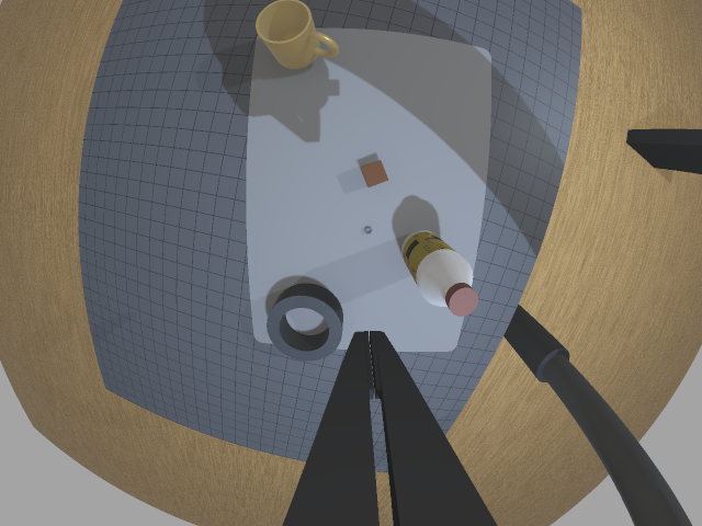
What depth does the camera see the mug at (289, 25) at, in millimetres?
308
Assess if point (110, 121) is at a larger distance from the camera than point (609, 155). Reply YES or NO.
NO.
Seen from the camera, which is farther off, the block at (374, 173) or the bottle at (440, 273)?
block
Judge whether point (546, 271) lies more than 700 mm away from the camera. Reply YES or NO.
YES.
